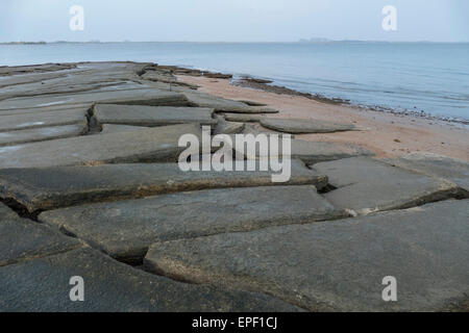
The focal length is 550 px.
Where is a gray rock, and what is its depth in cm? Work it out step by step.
Position in the image: (187, 216)
Opposite edges: (43, 221), (341, 210)
Size in the image = sqrt((341 - 43)**2 + (221 - 210)**2) = 298 px
Real size ~ 200.0 cm
Depth = focal length * real size / size in the image = 550 * 200.0 / 298 = 369.1 cm
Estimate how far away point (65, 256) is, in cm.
318.0
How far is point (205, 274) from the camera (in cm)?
314.6
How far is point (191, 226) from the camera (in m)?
3.543
